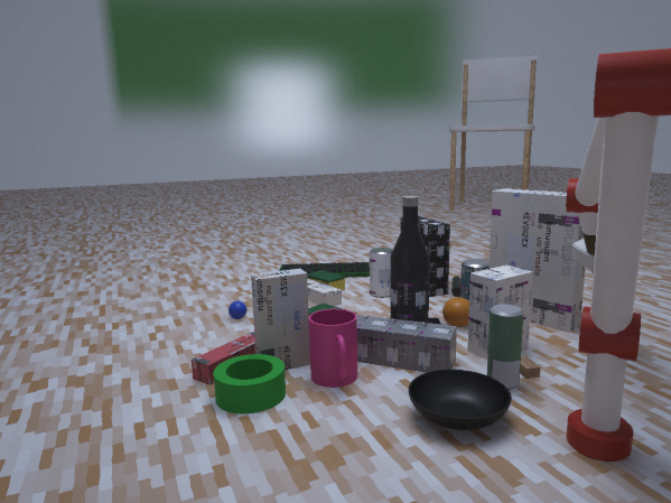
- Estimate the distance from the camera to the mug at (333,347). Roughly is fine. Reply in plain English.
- Approximately 84cm.
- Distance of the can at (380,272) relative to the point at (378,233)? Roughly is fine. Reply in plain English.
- Approximately 91cm.
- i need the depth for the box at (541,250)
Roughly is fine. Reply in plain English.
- I'd say 108cm.
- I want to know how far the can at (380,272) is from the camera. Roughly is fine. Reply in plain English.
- The can at (380,272) sits about 131cm away.
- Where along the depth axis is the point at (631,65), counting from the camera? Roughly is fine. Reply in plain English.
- I'd say 46cm.
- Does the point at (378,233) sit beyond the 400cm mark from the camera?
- no
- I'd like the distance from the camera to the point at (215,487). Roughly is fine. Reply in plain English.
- I'd estimate 62cm.
